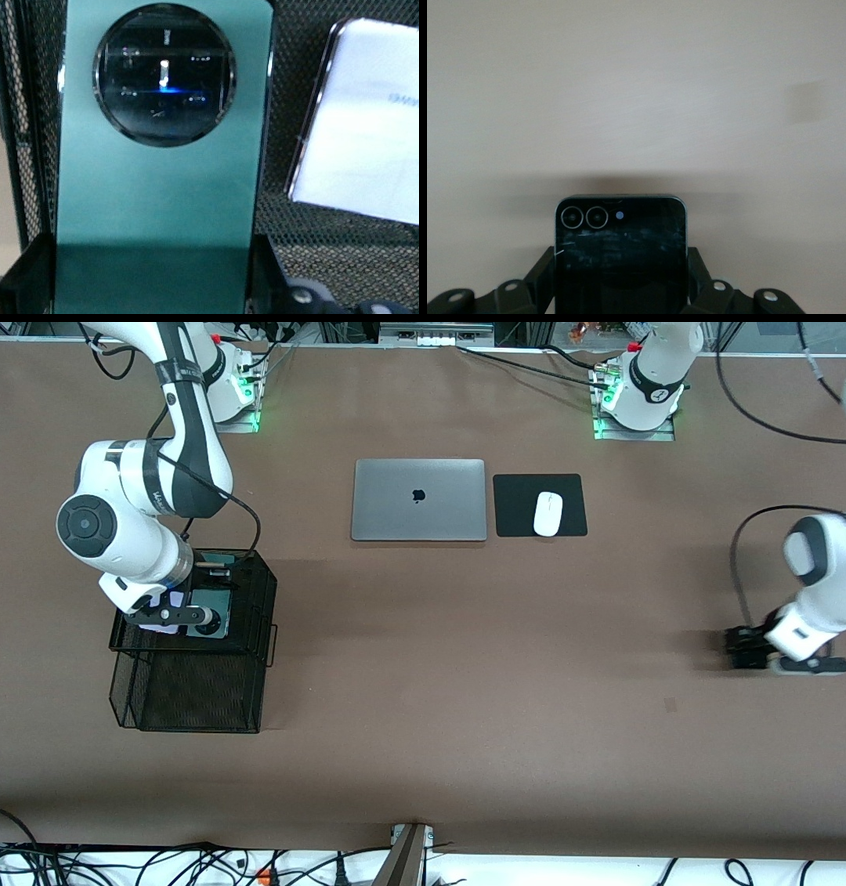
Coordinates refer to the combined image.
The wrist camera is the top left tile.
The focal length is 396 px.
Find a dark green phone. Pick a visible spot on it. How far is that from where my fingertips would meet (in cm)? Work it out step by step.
Where the fingertips would meet: at (155, 250), depth ≈ 16.4 cm
Dark green phone: at (159, 198), depth ≈ 13.7 cm
Forward = object depth - fingertip depth = 13.7 - 16.4 = -2.7 cm
Right of the fingertips ≈ 0.3 cm
Down from the fingertips ≈ -2.8 cm
Total distance = √(forward² + right² + down²) = √((-2.7)² + 0.3² + (-2.8)²) = 3.9 cm
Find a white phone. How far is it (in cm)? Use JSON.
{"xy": [392, 135], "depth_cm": 16.7}
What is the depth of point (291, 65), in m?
0.21
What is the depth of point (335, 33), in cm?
16.9
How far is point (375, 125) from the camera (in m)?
0.17
